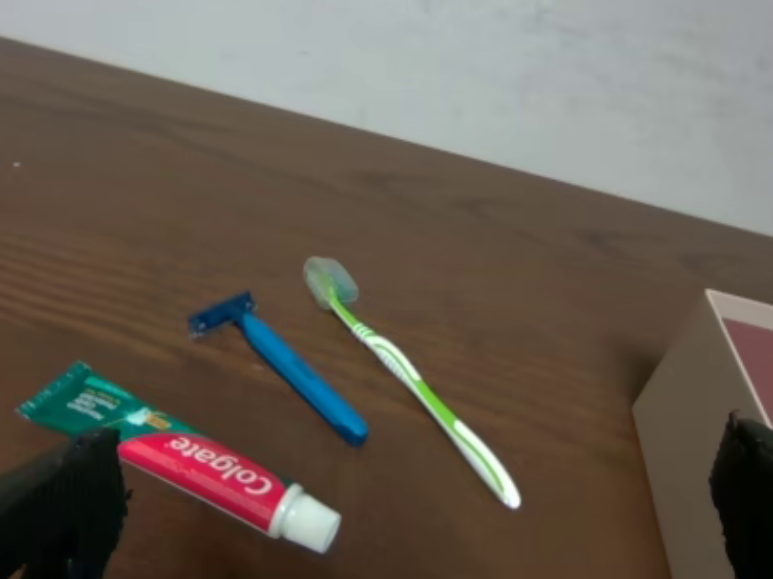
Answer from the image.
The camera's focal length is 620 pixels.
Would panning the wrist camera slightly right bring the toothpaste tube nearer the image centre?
no
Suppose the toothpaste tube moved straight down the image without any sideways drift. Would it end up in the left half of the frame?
yes
